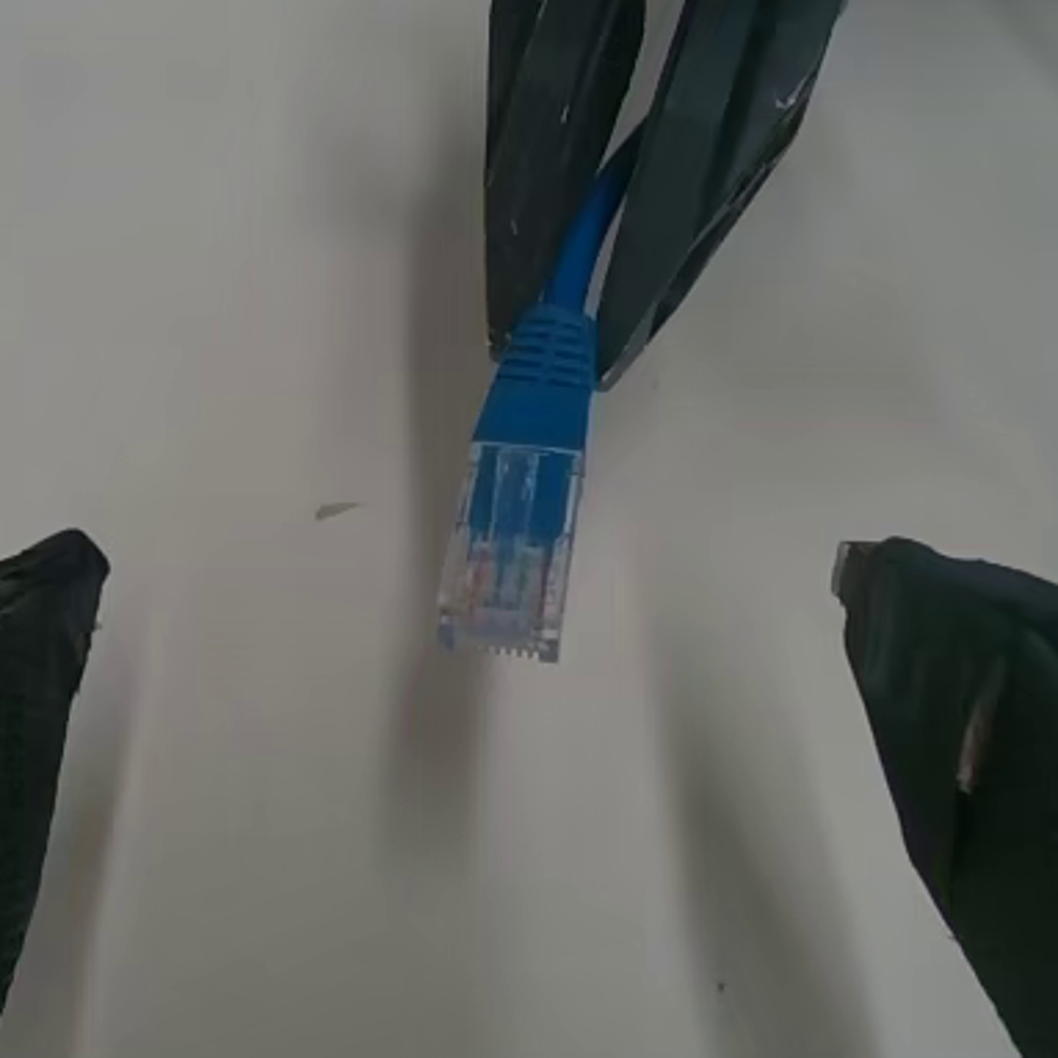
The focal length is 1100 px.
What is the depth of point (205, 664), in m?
0.150
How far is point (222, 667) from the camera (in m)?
0.150
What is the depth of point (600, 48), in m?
0.121
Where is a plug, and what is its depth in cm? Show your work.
Position in the image: (506, 545)
Edge pixels: (495, 651), (542, 306)
Size in the image = √((542 − 495)² + (651 − 306)²) = 348 px
True size ≈ 3.7 cm
Distance = focal length × true size ÷ size in the image = 1100 × 3.7 ÷ 348 = 11.7 cm
